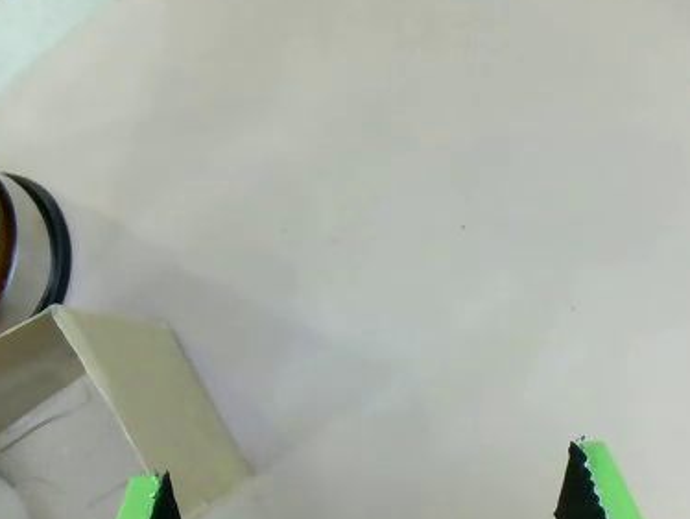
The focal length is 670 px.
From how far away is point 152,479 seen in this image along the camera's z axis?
123 millimetres

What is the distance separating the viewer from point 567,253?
11.14 inches

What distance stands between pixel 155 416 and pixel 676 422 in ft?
0.707

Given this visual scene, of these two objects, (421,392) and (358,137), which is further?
(358,137)

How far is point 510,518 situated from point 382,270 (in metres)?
0.121

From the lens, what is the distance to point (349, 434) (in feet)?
0.921

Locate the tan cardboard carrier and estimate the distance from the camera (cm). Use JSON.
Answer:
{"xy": [139, 392], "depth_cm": 23.0}

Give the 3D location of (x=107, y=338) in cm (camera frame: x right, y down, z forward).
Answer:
(-8.7, 2.8, 23.3)

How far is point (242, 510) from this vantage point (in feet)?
0.920

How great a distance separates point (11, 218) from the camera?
10.61 inches

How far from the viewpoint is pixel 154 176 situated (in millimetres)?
320

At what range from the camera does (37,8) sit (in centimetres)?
146.9

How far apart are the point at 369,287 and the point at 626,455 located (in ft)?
0.441

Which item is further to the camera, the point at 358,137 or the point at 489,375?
the point at 358,137

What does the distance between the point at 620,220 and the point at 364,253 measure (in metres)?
0.117

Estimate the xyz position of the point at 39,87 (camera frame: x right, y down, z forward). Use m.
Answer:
(-0.171, -0.100, 0.344)

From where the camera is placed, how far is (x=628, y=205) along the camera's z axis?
283 millimetres
